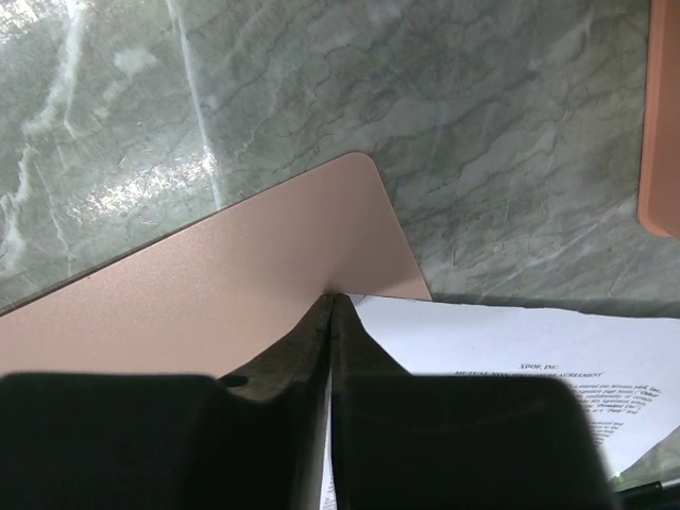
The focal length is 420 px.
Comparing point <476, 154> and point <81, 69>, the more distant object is point <476, 154>.
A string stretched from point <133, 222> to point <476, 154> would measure 10.2 centimetres.
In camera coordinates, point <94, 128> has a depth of 10.3 centimetres.
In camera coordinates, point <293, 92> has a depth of 10.5 centimetres.
